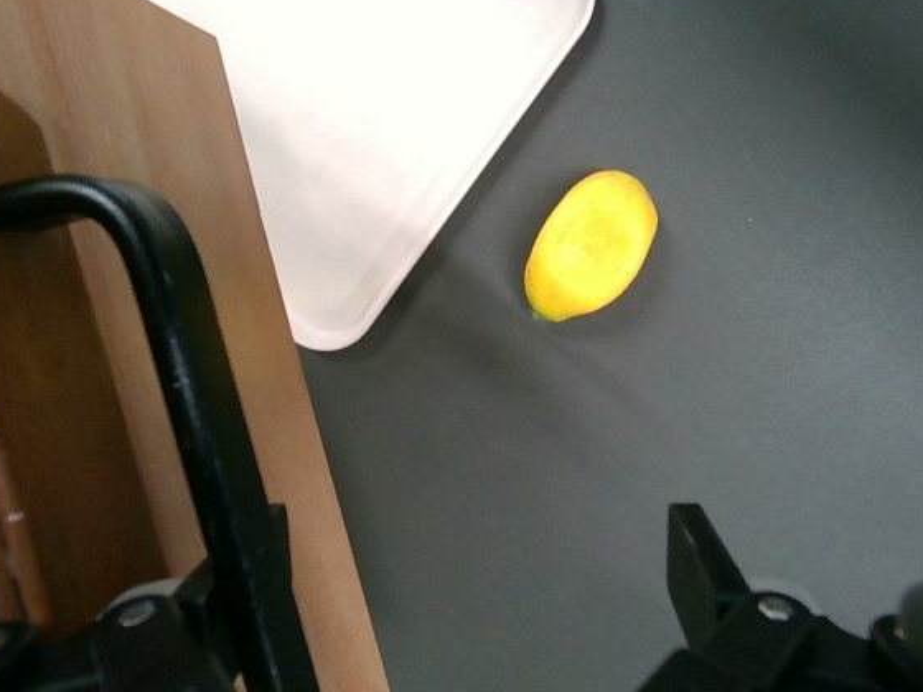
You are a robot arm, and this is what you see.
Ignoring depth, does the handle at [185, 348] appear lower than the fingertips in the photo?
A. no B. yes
A. no
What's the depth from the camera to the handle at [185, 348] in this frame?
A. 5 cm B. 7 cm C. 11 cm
C. 11 cm
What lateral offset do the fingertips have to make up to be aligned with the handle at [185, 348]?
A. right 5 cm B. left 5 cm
B. left 5 cm
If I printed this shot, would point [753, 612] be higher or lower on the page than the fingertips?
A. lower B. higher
A. lower
